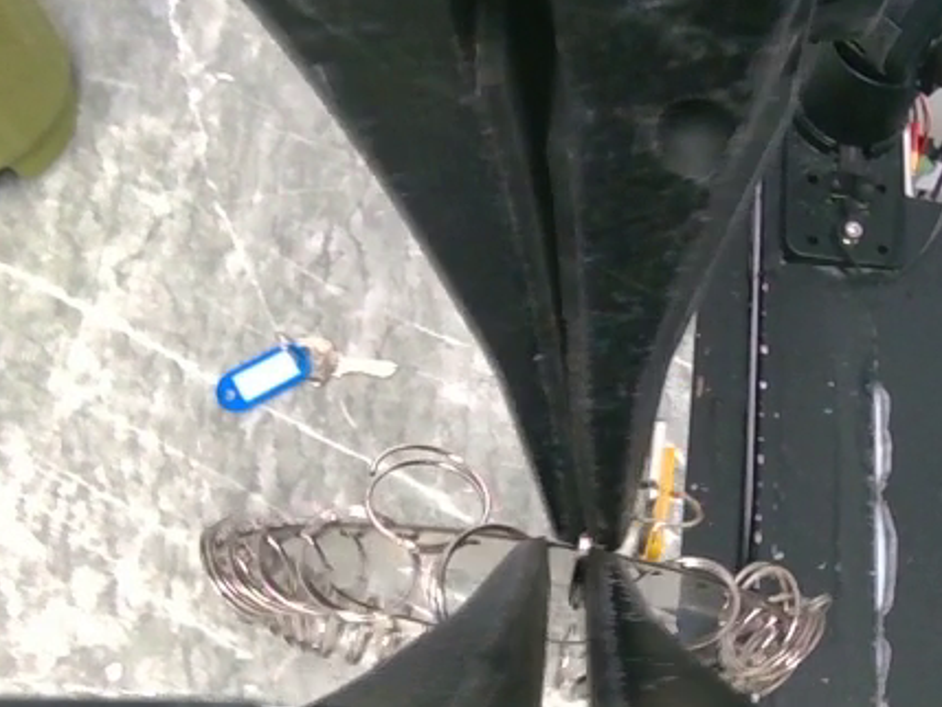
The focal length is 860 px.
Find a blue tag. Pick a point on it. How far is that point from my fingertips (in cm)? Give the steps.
Where the fingertips would meet: pixel (566, 564), depth ~ 14.9 cm
Blue tag: pixel (268, 374), depth ~ 43.1 cm
Ahead = object depth - fingertip depth = 43.1 - 14.9 = 28.2 cm
Right of the fingertips ~ -16.1 cm
Down from the fingertips ~ -6.2 cm
Total distance = sqrt(ahead**2 + right**2 + down**2) = sqrt(28.2**2 + (-16.1)**2 + (-6.2)**2) = 33.1 cm
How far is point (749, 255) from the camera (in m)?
0.481
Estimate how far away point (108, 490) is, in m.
0.410
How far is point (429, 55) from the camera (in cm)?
7.1
